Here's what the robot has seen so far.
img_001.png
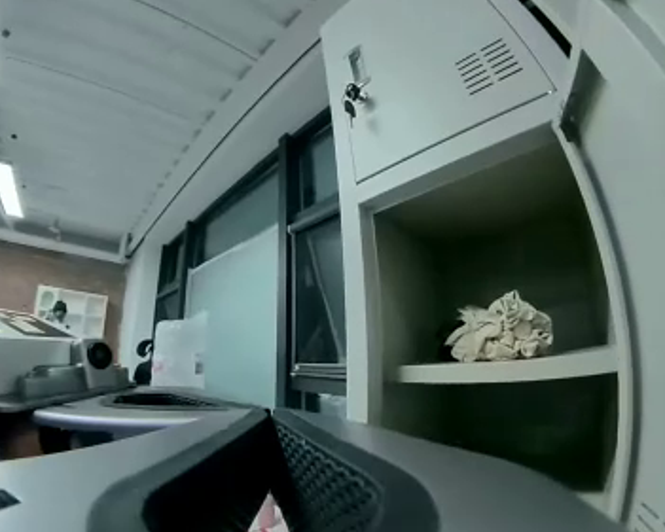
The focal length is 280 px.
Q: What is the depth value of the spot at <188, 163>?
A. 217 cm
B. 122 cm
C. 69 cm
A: A
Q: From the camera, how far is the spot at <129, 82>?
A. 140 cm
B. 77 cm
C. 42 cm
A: A
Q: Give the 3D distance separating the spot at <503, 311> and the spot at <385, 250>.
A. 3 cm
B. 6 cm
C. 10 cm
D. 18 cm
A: D
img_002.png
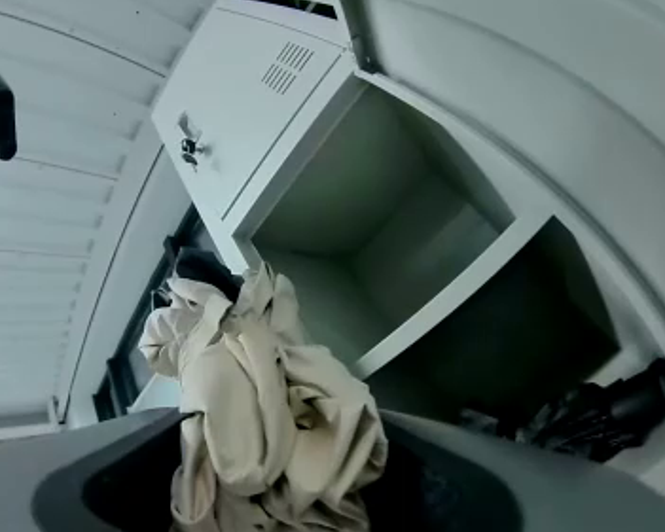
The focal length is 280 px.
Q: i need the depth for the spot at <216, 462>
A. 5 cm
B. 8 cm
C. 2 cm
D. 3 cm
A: B
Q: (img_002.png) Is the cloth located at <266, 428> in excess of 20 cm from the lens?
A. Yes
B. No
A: B
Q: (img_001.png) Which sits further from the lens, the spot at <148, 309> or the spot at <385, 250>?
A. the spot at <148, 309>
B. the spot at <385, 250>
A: A
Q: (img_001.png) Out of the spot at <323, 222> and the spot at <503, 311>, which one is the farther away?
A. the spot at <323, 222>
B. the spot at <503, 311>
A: A
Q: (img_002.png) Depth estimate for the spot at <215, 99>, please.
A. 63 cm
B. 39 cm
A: B
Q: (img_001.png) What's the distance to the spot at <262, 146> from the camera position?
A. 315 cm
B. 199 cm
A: B
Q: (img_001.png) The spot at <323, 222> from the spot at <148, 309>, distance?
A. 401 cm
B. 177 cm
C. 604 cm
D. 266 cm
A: D
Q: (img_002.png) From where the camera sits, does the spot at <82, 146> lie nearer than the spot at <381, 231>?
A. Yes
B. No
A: B
